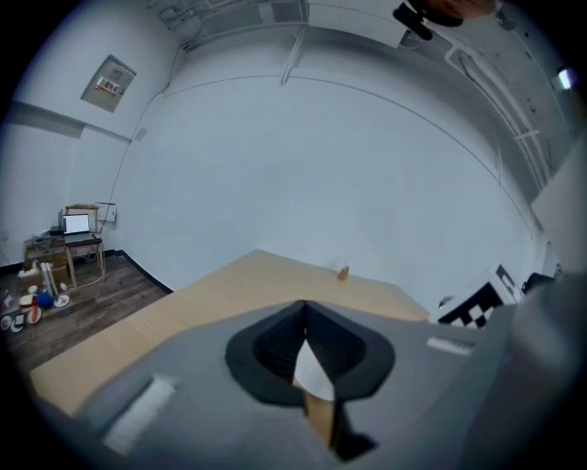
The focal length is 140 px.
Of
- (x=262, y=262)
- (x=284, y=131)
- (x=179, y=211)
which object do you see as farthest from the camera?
(x=179, y=211)

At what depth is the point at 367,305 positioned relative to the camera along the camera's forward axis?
20.35 inches

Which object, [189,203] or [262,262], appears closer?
[262,262]

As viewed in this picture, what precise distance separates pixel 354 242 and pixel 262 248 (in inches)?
23.49

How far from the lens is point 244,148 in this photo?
2.710 feet

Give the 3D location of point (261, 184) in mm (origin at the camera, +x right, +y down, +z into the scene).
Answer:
(-227, -322, 847)

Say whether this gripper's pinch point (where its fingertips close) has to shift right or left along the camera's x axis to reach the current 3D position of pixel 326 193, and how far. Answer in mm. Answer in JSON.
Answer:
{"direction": "right", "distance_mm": 176}

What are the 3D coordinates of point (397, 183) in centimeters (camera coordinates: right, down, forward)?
(67.4, -34.2, 78.1)

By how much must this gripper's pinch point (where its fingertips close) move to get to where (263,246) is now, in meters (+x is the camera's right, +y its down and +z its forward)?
(-0.228, 0.029, 0.782)

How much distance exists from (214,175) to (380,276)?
1.37 meters

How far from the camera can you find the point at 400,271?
0.84 m

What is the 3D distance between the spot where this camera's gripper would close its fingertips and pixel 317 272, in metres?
0.70

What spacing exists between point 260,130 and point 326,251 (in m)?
0.94

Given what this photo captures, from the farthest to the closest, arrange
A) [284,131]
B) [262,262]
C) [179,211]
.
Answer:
[179,211] → [284,131] → [262,262]

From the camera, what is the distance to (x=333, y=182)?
2.676ft

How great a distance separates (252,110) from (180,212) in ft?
3.14

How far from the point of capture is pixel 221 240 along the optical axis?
90.7cm

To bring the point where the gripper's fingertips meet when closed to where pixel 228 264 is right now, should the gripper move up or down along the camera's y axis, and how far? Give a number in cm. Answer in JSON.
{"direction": "down", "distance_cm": 8.0}

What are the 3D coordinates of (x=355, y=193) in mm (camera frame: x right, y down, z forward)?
(365, -256, 813)

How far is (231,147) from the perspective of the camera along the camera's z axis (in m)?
0.83

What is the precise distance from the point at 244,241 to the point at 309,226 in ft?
1.46

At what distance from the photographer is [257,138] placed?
81.3cm

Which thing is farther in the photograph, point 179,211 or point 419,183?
point 179,211

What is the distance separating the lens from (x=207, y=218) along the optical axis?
35.28 inches

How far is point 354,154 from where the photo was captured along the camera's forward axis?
783mm

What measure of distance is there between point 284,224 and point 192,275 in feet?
2.94

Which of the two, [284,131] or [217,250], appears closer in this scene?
[284,131]
